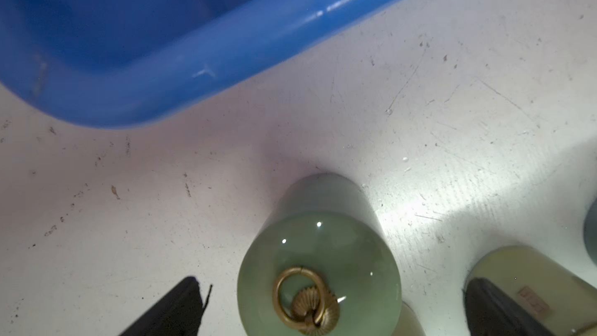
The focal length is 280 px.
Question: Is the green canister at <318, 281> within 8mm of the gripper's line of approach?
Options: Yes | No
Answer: No

